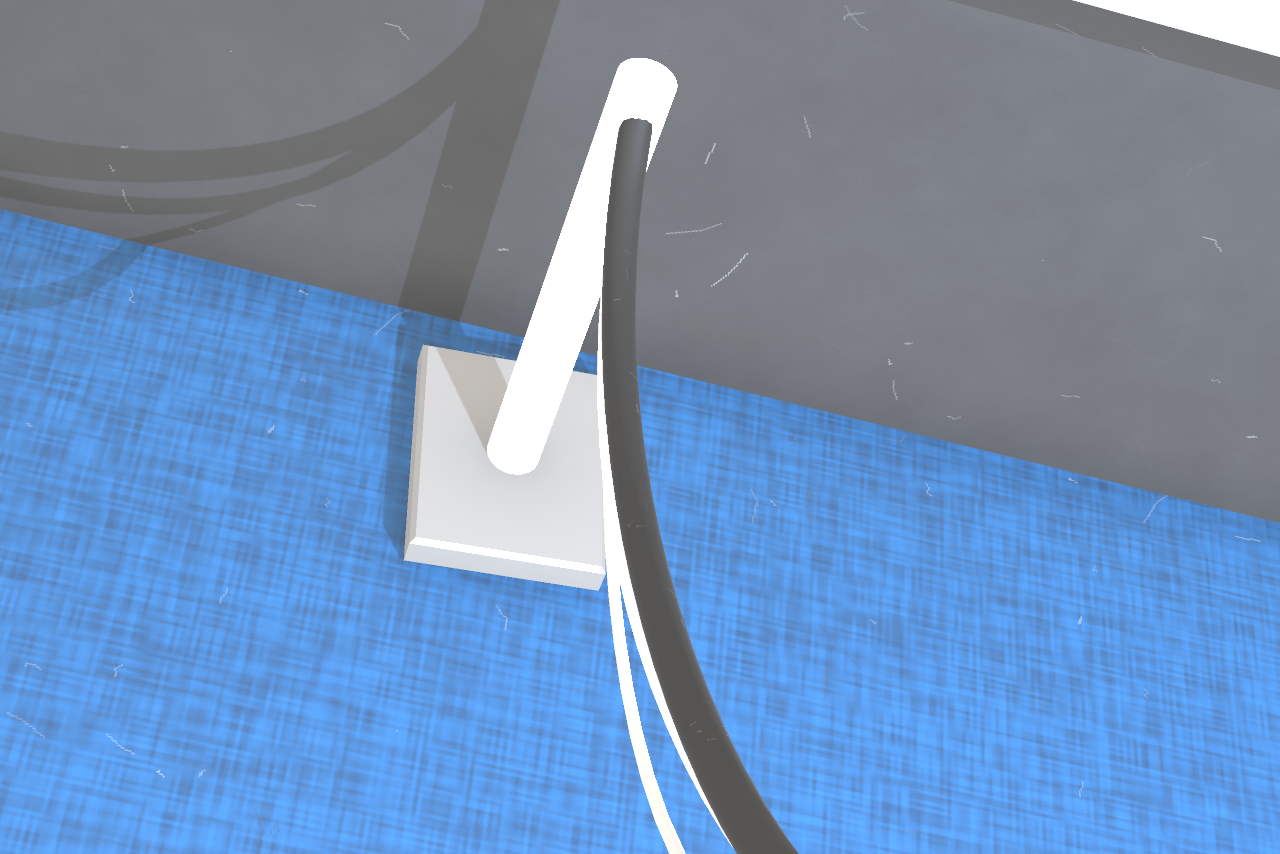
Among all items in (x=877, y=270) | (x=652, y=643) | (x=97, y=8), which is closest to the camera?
(x=652, y=643)

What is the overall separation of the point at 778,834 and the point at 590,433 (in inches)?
18.81

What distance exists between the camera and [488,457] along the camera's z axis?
0.994 m

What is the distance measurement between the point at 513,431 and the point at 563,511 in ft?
0.128

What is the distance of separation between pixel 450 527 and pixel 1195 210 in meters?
0.315

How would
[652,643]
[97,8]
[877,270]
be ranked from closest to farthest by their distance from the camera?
[652,643] → [97,8] → [877,270]

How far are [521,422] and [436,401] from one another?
5.2 centimetres

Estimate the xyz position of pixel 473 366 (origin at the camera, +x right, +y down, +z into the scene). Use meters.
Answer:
(-0.068, -0.025, 1.022)

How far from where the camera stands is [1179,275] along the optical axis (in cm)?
100.3

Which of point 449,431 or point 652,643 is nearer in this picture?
point 652,643

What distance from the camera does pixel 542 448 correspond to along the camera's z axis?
0.988 meters

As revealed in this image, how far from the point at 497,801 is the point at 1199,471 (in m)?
0.364

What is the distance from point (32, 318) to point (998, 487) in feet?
1.347

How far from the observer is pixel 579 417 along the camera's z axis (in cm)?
102.0

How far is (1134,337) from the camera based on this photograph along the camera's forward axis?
103.1 cm

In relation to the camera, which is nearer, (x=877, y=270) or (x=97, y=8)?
(x=97, y=8)

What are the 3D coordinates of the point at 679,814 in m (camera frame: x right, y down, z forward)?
(0.015, 0.144, 0.928)

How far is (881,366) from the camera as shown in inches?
41.59

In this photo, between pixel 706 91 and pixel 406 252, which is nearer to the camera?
pixel 706 91

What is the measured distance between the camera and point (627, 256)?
0.836m

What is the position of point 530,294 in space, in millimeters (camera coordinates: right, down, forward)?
(-46, -55, 1041)

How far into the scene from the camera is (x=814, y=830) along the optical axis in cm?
93.9

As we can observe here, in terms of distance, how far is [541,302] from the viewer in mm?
927
